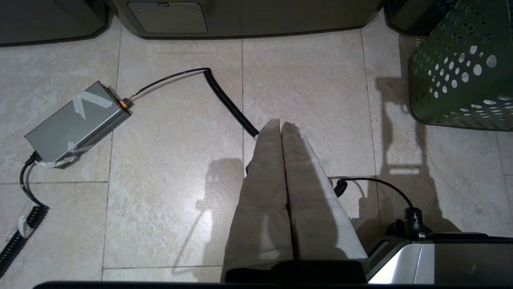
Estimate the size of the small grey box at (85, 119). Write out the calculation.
Real size ≈ 21.8 cm
Opposite edges: (39, 155), (116, 97)
Size in the image = √((116 - 39)² + (155 - 97)²) = 96 px
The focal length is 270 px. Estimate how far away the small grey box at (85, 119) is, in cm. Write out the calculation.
Distance from the camera = focal length · real size / size in the image = 270 · 21.8 / 96 = 61.3 cm
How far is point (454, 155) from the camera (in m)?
0.666
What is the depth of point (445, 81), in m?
0.537
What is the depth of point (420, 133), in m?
0.675
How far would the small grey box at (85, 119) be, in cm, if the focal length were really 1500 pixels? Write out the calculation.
Distance from the camera = focal length · real size / size in the image = 1500 · 21.8 / 96 = 340.6 cm
